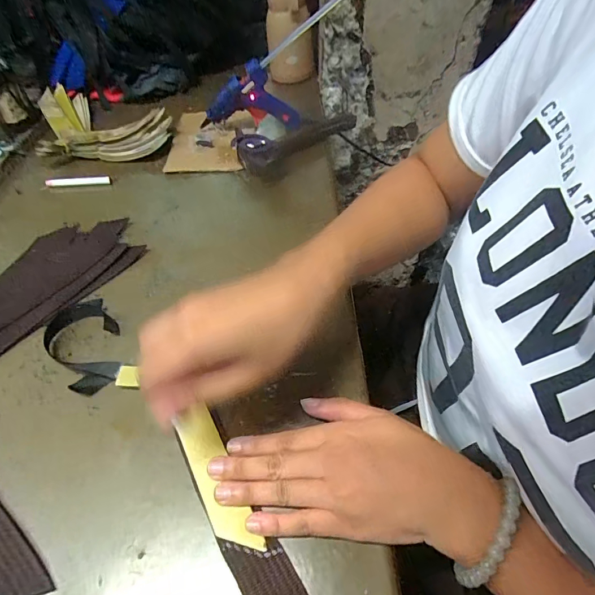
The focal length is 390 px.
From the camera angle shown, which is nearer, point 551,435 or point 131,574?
point 551,435

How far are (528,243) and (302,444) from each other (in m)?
0.186

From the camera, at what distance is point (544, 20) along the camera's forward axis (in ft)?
0.727

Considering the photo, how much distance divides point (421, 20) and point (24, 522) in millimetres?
655

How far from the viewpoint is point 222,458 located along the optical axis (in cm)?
27.3

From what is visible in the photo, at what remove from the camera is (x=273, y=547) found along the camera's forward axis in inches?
9.59

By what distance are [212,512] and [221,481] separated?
0.062ft

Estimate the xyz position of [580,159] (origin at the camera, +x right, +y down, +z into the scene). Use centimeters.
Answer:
(13.6, -6.6, 18.8)

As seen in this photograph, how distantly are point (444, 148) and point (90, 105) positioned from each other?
2.058 feet

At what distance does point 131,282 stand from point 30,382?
12.7 cm

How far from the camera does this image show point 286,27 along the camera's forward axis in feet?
2.068

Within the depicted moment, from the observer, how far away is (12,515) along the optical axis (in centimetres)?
25.8

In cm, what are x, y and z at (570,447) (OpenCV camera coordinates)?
(12.7, 7.0, 18.3)

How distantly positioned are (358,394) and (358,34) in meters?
0.480

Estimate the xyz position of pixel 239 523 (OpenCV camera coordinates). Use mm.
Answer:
(-38, 145, 250)

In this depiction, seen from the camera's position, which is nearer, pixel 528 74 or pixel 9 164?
pixel 528 74

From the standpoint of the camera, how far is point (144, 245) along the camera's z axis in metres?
0.426

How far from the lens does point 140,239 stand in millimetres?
442

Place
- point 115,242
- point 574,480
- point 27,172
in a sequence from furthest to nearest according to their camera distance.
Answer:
point 27,172 → point 115,242 → point 574,480

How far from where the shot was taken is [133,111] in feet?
2.194

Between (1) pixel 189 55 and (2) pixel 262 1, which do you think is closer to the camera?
(1) pixel 189 55

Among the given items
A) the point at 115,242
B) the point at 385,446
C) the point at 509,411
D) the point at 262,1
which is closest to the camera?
the point at 509,411

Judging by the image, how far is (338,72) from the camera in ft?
1.964
